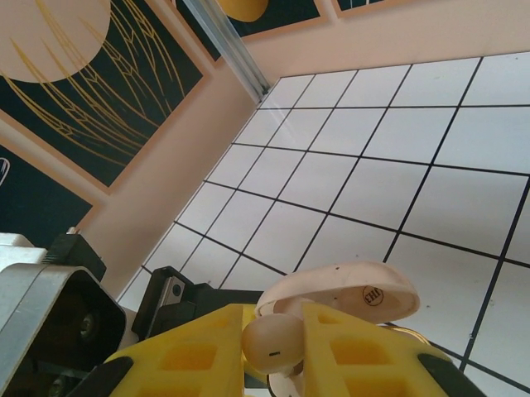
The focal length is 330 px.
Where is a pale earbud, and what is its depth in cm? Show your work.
Pixel: (272, 346)
Edge pixels: (272, 314), (272, 373)
Size in the image = 373 − 314 = 59 px
Real size ≈ 1.5 cm
Depth = focal length × real size / size in the image = 330 × 1.5 / 59 = 8.4 cm
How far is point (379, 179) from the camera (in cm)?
43.2
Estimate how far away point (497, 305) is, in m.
0.284
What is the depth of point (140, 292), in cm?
55.9
